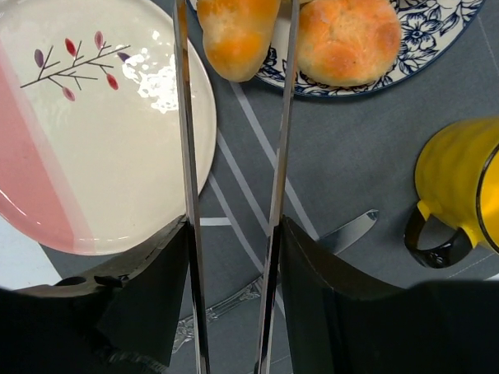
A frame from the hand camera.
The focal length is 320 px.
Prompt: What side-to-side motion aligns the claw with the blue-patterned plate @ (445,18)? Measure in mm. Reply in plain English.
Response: Approximately 142 mm right.

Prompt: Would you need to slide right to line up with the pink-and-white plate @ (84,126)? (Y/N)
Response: N

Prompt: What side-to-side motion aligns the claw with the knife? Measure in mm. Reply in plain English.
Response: 89 mm right, roughly.

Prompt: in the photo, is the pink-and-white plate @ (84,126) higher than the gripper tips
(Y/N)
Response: Y.

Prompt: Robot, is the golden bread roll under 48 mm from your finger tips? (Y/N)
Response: N

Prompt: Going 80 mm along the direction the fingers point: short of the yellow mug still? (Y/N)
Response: N

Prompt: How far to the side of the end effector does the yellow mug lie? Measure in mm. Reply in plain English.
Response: Maybe 132 mm right.

